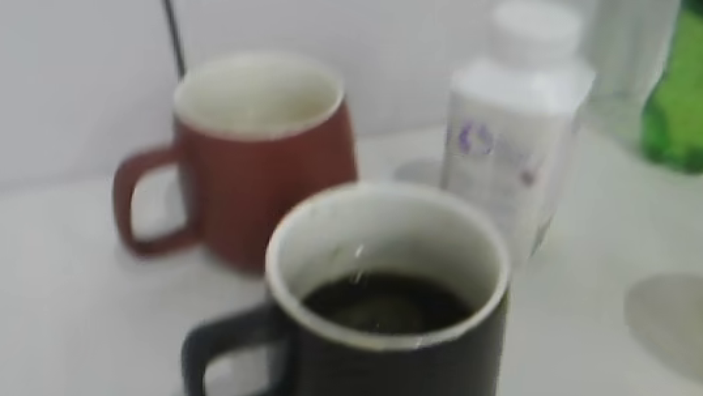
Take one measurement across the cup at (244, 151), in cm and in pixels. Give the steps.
True span ≈ 12.7 cm
Opposite edges: (139, 254), (329, 69)
Apparent span = √((329 - 139)² + (254 - 69)²) = 265 px
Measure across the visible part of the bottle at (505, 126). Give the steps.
True span ≈ 5.8 cm
Opposite edges: (450, 110), (572, 146)
Apparent span = √((572 - 450)² + (146 - 110)²) = 127 px
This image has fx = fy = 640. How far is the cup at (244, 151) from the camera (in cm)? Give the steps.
Distance = focal length · true span / apparent span = 640 · 12.7 / 265 = 30.7 cm
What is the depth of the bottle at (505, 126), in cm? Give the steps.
Distance = focal length · true span / apparent span = 640 · 5.8 / 127 = 29.2 cm
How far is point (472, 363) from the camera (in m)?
0.202
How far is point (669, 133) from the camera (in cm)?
39.3
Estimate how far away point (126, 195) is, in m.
0.283
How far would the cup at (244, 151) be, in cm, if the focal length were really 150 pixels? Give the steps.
Distance = focal length · true span / apparent span = 150 · 12.7 / 265 = 7.2 cm
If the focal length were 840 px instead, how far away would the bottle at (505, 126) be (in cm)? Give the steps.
Distance = focal length · true span / apparent span = 840 · 5.8 / 127 = 38.4 cm
